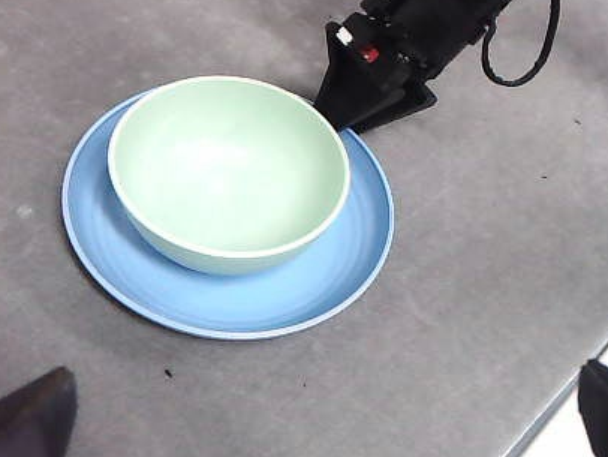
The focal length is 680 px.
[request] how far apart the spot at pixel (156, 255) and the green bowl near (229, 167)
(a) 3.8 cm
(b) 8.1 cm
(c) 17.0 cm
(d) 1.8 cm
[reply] (b)
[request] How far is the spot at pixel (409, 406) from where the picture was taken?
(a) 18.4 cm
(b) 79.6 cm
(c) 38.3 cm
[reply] (c)
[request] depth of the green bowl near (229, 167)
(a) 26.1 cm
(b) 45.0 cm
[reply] (b)
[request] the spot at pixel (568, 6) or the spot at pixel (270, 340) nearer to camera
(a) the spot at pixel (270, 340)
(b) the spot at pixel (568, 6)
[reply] (a)
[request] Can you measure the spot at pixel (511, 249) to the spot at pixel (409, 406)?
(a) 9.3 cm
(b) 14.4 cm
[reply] (b)
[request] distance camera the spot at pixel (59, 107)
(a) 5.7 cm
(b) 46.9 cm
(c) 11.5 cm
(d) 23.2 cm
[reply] (b)
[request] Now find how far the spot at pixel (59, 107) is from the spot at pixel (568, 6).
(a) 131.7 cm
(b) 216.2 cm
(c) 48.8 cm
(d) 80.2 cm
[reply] (c)
